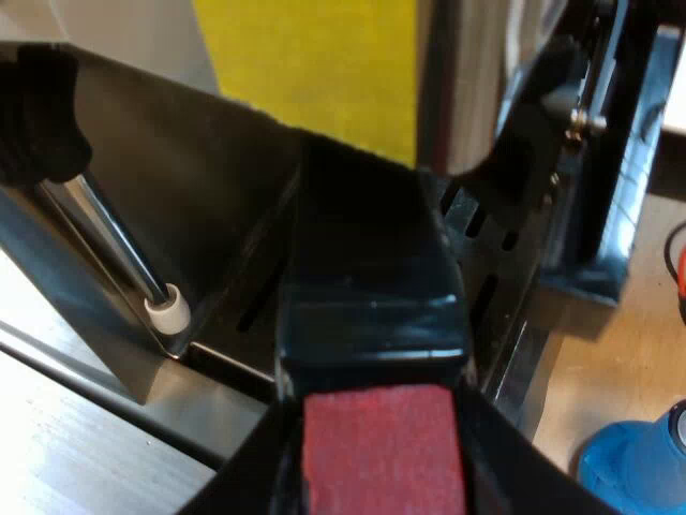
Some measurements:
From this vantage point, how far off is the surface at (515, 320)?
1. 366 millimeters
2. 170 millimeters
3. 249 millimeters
3
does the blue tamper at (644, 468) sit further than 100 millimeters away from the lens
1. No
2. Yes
2
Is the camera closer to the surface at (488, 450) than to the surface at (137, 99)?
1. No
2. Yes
2
